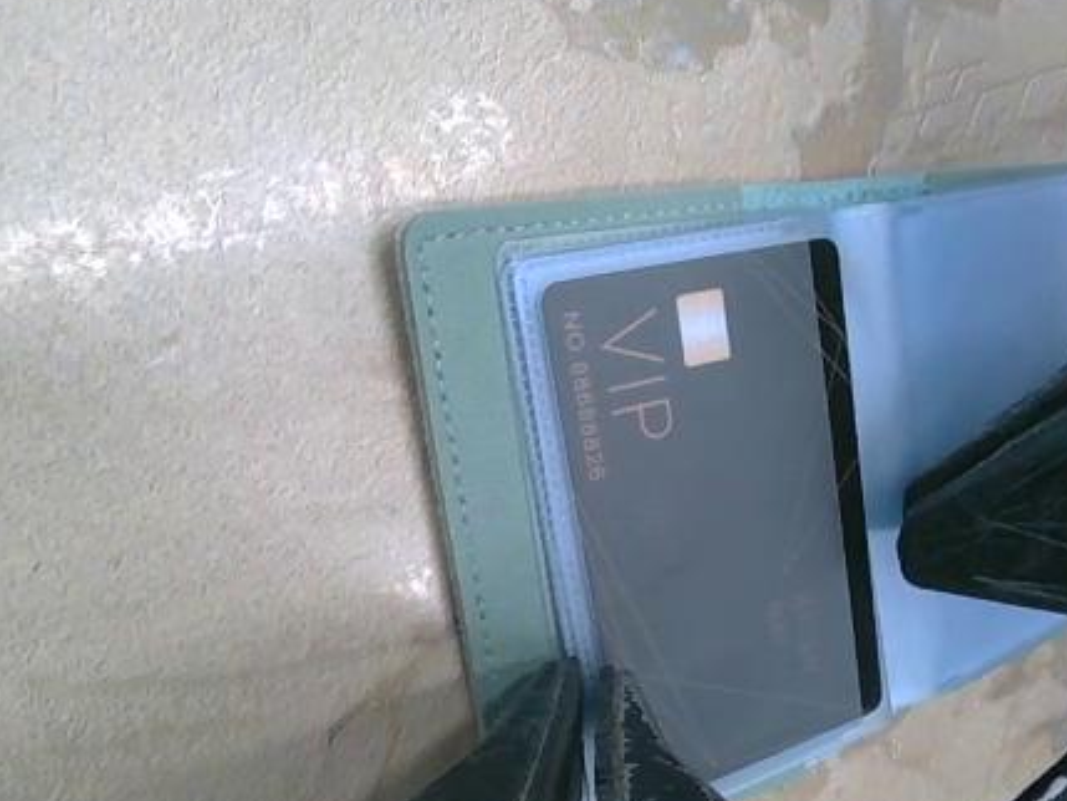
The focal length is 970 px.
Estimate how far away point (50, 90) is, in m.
0.108
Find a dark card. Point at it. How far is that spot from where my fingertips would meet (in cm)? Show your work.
Where the fingertips would meet: at (586, 688), depth ≈ 14.8 cm
Dark card: at (700, 371), depth ≈ 15.1 cm
Forward = object depth - fingertip depth = 15.1 - 14.8 = 0.3 cm
Right of the fingertips ≈ 1.7 cm
Down from the fingertips ≈ -4.9 cm
Distance = √(forward² + right² + down²) = √(0.3² + 1.7² + (-4.9)²) = 5.2 cm
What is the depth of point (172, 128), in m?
0.115
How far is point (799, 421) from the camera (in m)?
0.161
